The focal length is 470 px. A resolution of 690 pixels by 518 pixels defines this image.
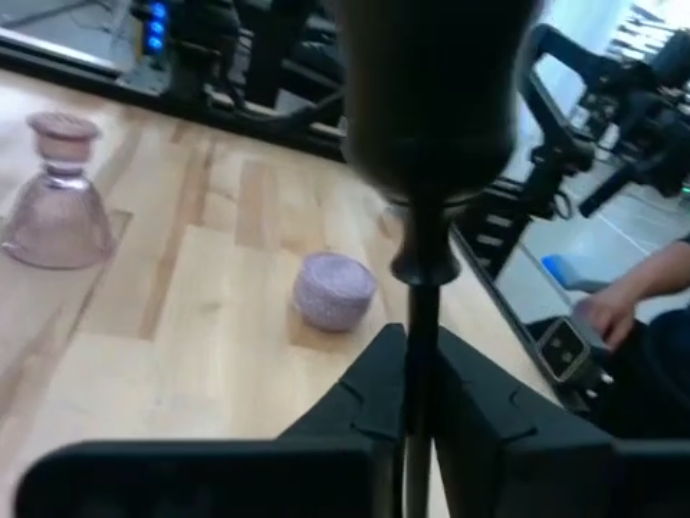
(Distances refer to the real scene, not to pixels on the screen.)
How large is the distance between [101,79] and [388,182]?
74.7cm

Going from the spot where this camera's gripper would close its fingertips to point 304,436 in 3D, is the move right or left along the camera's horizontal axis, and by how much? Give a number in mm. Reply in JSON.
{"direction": "left", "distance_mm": 22}

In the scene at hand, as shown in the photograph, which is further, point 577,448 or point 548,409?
point 548,409

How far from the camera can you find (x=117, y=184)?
50.7cm

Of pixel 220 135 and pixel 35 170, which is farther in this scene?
pixel 220 135

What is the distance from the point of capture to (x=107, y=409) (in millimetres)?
279

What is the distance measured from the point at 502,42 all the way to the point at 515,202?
34.02 inches

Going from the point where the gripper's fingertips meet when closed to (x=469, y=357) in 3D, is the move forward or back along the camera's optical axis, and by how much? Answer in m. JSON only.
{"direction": "back", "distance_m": 0.024}

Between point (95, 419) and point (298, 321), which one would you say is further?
point (298, 321)

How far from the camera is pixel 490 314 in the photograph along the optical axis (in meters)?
0.53

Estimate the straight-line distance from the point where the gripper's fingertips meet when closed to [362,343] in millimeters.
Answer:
320

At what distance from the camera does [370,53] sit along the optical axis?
0.07m

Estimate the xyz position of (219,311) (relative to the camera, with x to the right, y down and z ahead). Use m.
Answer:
(-0.104, 0.044, 0.391)

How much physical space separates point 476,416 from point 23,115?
663 mm

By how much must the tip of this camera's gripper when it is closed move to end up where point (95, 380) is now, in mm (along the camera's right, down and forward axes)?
(-170, 55, 185)

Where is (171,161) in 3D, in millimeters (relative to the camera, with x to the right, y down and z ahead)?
(-220, -123, 606)

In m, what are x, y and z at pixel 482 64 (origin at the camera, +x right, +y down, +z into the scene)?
(0.021, -0.030, 0.071)

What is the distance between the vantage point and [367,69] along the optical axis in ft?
0.25

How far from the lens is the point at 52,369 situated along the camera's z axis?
0.949ft

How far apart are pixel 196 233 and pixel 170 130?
0.944 ft

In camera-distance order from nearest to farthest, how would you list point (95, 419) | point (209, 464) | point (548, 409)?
1. point (209, 464)
2. point (548, 409)
3. point (95, 419)

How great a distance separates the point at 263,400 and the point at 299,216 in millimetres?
322

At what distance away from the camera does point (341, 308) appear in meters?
0.39

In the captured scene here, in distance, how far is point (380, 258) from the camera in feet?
1.95

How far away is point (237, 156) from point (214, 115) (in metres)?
0.10

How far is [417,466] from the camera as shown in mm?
97

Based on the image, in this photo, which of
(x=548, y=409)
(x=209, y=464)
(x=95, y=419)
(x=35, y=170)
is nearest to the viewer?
(x=209, y=464)
